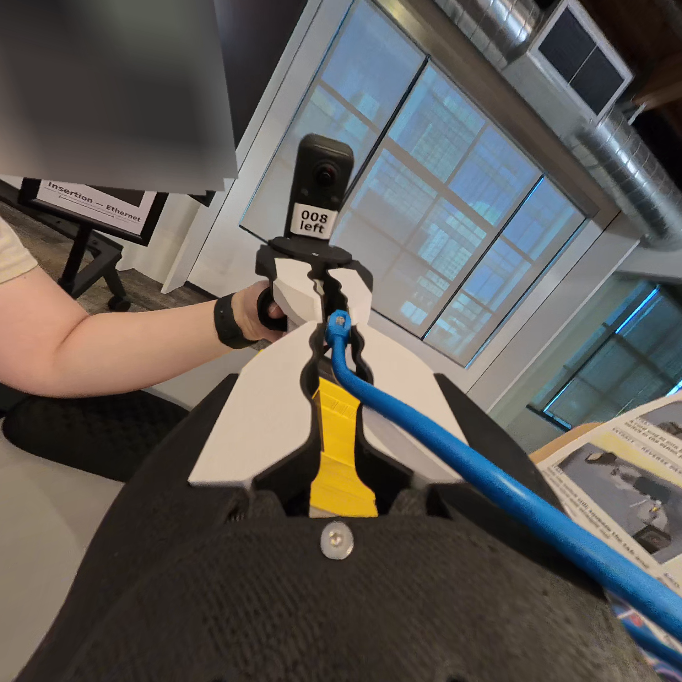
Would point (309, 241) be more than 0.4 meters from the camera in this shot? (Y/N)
N.
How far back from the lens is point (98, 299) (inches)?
69.4 inches.
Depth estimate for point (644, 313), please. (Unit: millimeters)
3542 millimeters.
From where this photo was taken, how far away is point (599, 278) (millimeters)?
2817 millimeters.
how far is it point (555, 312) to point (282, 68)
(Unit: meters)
3.380 meters.
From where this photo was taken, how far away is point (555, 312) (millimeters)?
3036 millimeters.
